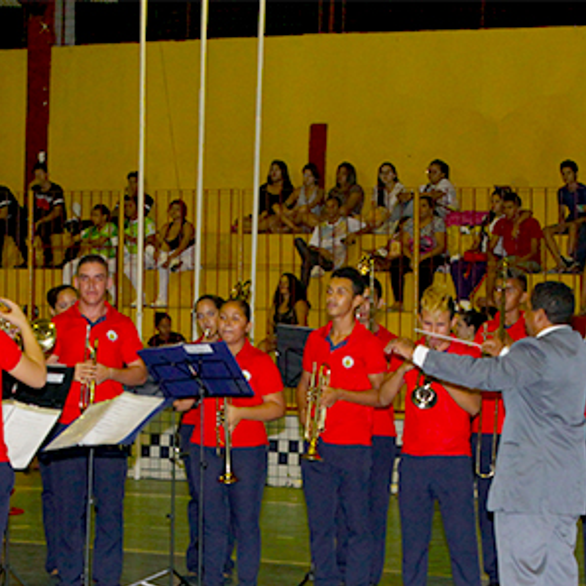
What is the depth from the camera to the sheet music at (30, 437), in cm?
797.3
